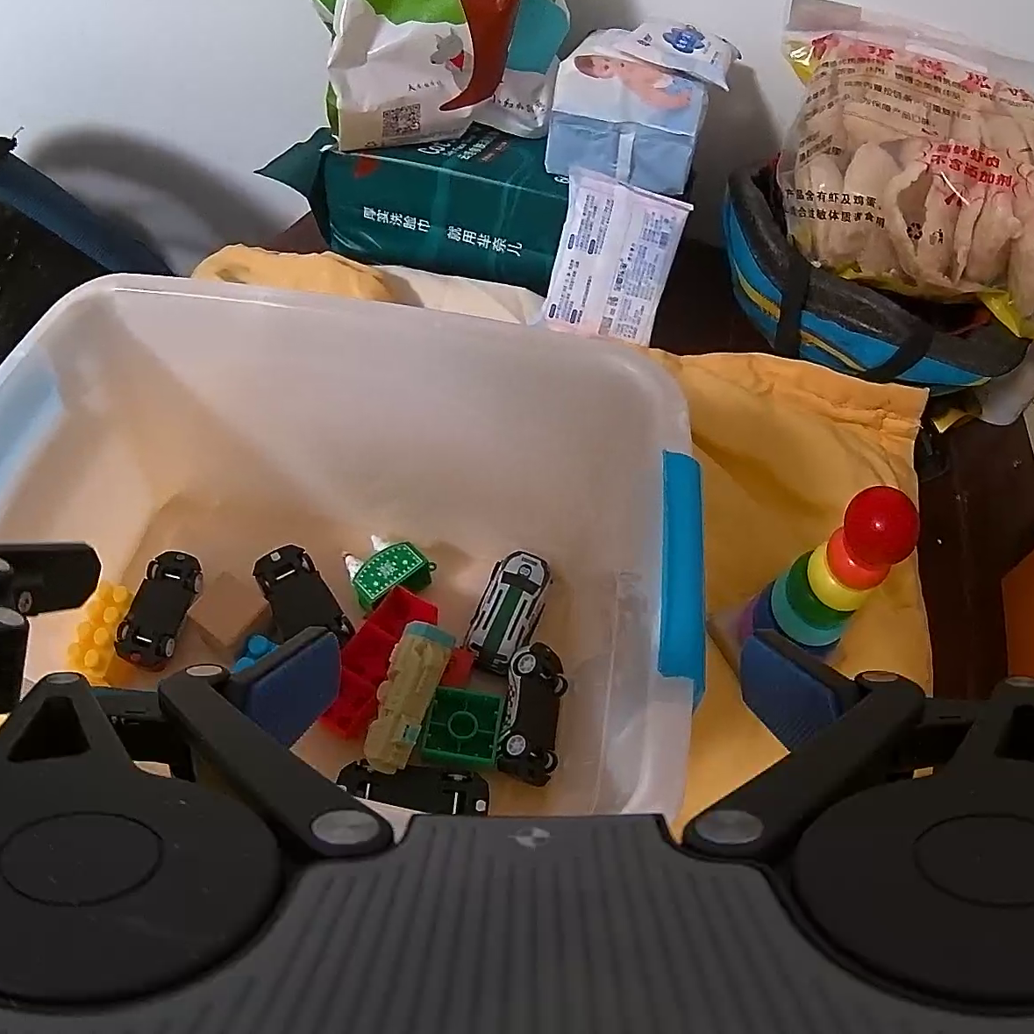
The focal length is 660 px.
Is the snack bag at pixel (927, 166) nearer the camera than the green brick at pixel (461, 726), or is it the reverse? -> The green brick.
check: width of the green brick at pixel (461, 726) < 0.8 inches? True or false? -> False.
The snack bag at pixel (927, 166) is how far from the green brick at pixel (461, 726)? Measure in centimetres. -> 41.5 centimetres.
